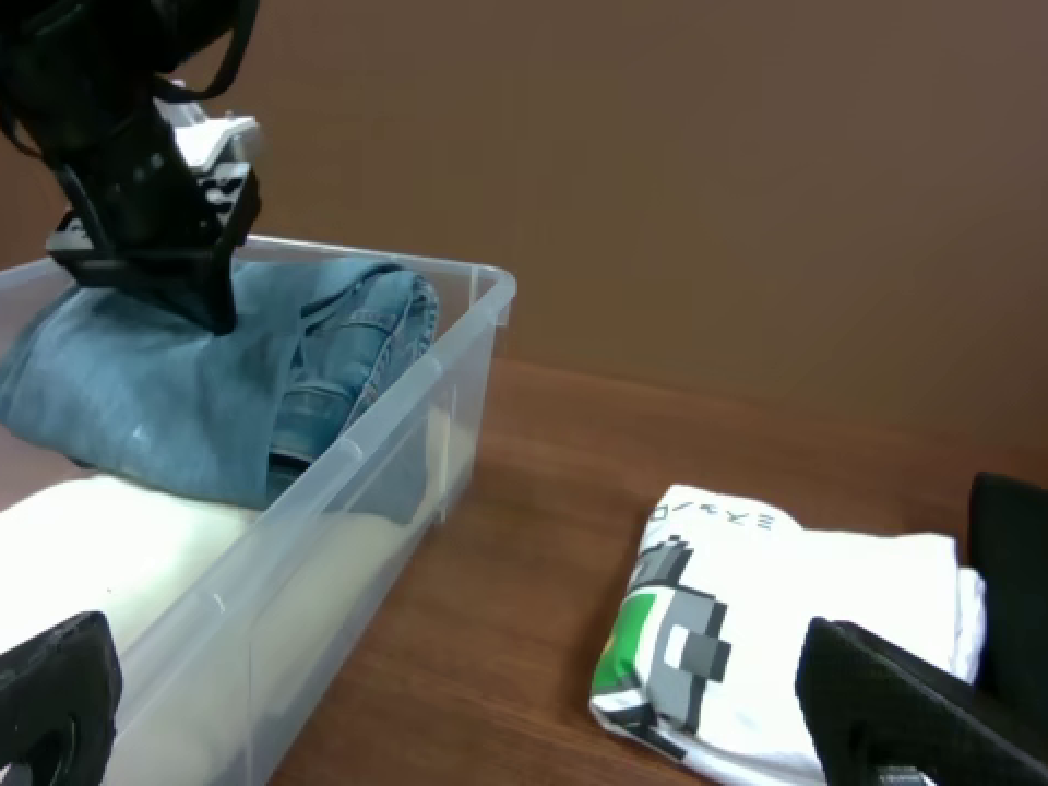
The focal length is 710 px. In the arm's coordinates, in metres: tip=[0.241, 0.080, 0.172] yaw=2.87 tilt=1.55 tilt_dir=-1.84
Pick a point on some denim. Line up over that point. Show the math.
Denim: at (204, 413)
Spot straight below the gripper: below the picture
Gap right in the picture ~ -0.135 m
Gap up in the picture ~ 0.248 m
Picture right, in the arm's axes = (cos(yaw), sin(yaw)) = (cos(2.87), sin(2.87)) = (-0.963, 0.268)
Picture up, in the arm's axes = (-sin(yaw), cos(yaw)) = (-0.268, -0.963)
Move = gap right * picture right + gap up * picture up = -0.135 * (-0.963, 0.268) + 0.248 * (-0.268, -0.963) = (0.064, -0.275) m
New position = tip + move = (0.241, 0.080) + (0.064, -0.275) = (0.305, -0.195) m
Length of the move = sqrt(0.064**2 + (-0.275)**2) = 0.282 m
Already lined up (within 0.02 m)? 0.282 >= 0.02, so no
